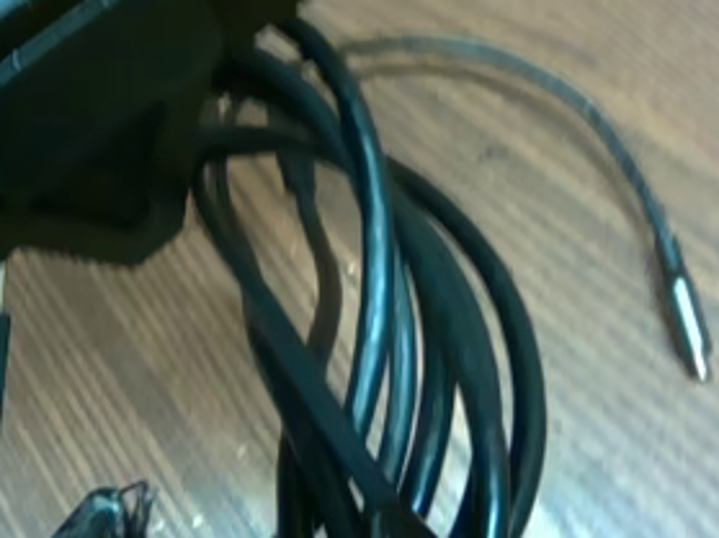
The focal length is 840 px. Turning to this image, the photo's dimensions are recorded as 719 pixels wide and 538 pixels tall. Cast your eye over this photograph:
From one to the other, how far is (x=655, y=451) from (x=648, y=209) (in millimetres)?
78

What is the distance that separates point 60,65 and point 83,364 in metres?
0.191

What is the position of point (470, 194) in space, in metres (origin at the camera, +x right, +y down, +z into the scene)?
(0.036, -0.025, 0.280)

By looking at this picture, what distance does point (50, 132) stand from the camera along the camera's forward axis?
0.074 metres

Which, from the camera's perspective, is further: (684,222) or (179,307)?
(684,222)

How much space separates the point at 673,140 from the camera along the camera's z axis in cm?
29.6

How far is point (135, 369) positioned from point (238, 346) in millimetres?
32

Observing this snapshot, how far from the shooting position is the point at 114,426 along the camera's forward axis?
238 mm

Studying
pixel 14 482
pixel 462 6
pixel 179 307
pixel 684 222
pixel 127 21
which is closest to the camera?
pixel 127 21

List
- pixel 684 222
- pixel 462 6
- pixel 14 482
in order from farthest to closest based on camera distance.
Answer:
pixel 462 6
pixel 684 222
pixel 14 482

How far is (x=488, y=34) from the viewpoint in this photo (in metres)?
0.310

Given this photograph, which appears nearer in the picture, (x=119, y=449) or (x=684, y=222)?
(x=119, y=449)

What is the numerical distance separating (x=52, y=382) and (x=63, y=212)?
12.2 cm

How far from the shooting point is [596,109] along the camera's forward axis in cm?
29.7

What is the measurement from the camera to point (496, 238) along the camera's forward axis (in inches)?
10.80

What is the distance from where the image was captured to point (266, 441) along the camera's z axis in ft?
0.788

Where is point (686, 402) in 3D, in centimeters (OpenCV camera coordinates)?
(9.4, 3.9, 25.6)

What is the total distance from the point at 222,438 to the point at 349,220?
81 mm

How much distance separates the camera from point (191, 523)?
0.229 metres

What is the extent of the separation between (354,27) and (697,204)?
0.435 feet

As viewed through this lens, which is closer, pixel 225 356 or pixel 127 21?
pixel 127 21

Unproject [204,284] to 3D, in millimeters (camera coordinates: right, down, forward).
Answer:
(-49, 5, 259)

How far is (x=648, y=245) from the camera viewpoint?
0.278 metres
